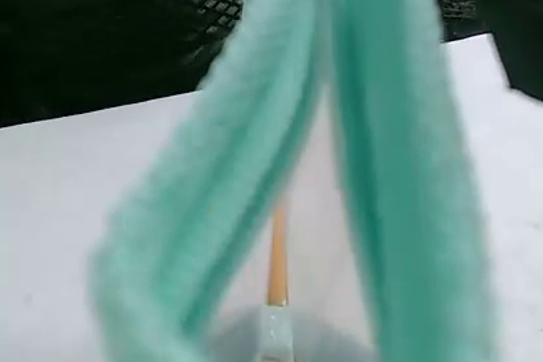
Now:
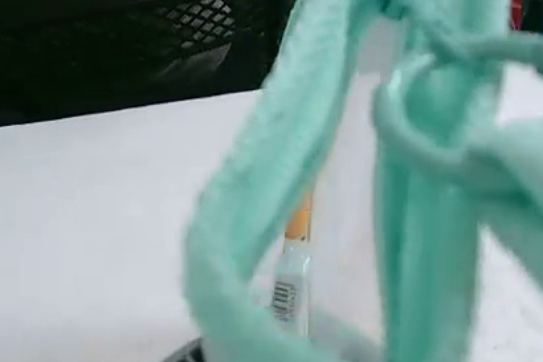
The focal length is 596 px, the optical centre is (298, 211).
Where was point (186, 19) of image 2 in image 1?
[210, 3]
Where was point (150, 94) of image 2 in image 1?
[177, 82]
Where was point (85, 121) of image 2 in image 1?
[112, 111]
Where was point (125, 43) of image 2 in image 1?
[150, 31]
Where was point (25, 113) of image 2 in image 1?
[56, 107]
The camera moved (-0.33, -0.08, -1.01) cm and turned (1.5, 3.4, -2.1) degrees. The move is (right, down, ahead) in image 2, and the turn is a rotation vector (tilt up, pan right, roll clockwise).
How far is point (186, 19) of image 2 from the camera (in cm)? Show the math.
Match in image 1: (210, 3)
Lens distortion: small
Without the rotation = (210, 3) rotated by (-1.5, -3.4, 2.1) degrees = (182, 15)
Shift in x = 182 − 186 = -4 px, too small to triangulate
Estimated depth ≈ 73.2 cm
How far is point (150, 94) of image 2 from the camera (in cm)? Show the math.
Match in image 1: (177, 82)
Lens distortion: small
Without the rotation = (177, 82) rotated by (-1.5, -3.4, 2.1) degrees = (145, 92)
Shift in x = 145 − 150 = -5 px, too small to triangulate
Estimated depth ≈ 75.8 cm
